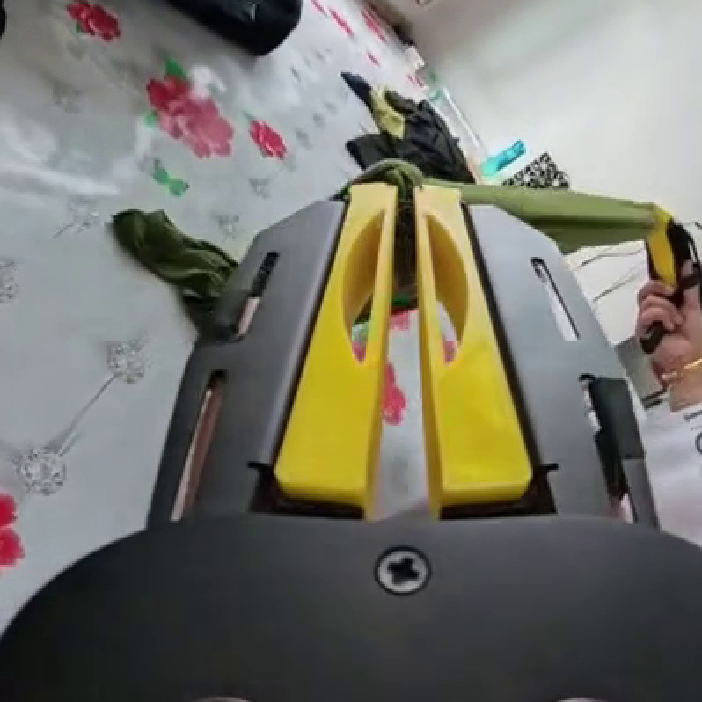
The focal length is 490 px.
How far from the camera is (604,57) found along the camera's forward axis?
1875mm

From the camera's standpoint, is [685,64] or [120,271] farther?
[685,64]

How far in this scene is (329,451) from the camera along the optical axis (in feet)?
0.243

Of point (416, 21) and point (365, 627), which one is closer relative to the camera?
point (365, 627)

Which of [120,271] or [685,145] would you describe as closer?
[120,271]

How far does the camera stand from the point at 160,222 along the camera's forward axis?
440mm

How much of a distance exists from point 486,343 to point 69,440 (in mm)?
330

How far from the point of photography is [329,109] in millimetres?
961

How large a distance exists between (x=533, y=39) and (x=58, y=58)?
2.377 metres

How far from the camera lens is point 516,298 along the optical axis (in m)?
0.088

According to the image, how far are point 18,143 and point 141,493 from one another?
302 millimetres

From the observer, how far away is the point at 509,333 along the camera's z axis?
0.084m

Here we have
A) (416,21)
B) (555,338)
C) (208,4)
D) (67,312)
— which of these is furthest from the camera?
(416,21)

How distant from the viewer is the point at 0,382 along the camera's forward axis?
0.295 meters

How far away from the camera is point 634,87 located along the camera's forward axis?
6.055 ft

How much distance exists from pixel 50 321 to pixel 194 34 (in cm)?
55.9

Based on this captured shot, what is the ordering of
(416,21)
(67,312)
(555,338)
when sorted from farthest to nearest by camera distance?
(416,21)
(67,312)
(555,338)

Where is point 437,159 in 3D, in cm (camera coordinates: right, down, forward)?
(22.1, -48.9, 119.6)

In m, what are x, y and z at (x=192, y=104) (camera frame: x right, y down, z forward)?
(-0.221, -0.312, 0.588)

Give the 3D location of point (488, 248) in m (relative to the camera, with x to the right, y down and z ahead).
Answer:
(0.028, -0.020, 0.096)

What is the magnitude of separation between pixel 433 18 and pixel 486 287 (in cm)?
280.4

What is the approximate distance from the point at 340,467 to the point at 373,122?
49.20 inches

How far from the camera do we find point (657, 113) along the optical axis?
5.989 ft
